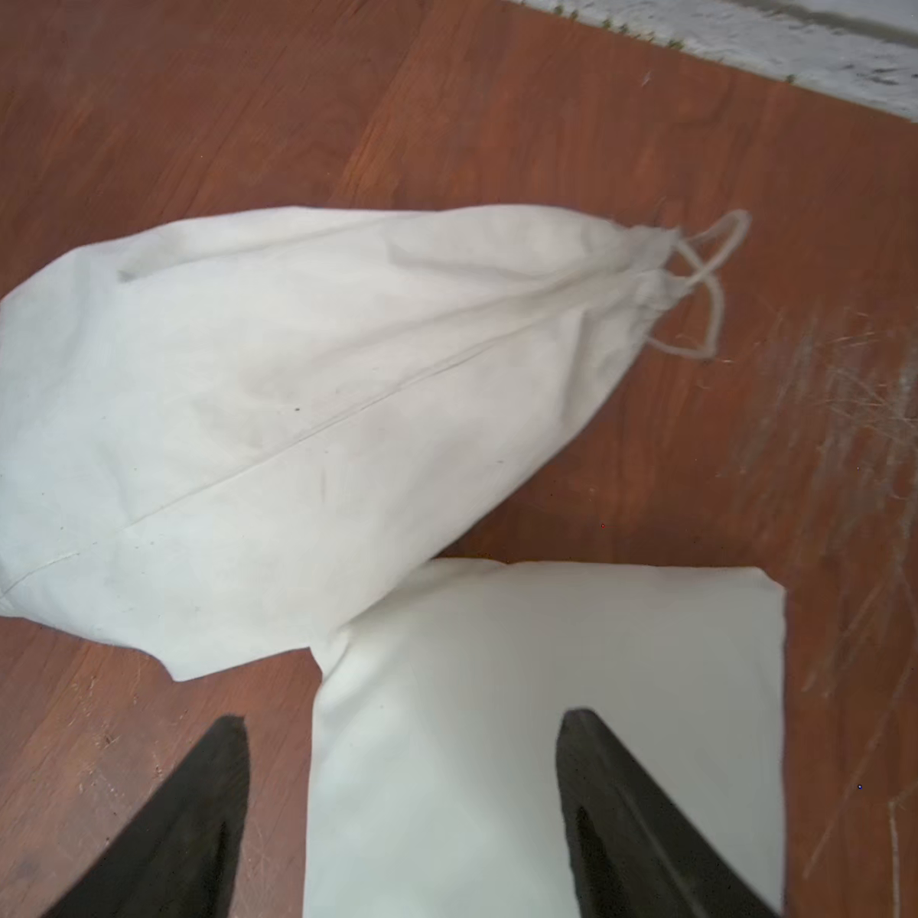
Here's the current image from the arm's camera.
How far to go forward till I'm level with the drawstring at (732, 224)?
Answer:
approx. 23.8 centimetres
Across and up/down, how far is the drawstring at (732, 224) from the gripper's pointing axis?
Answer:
right 17.3 centimetres, up 6.6 centimetres
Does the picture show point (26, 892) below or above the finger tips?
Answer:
below
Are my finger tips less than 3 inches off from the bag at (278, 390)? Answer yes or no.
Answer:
no
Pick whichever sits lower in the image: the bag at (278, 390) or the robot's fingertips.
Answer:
the robot's fingertips
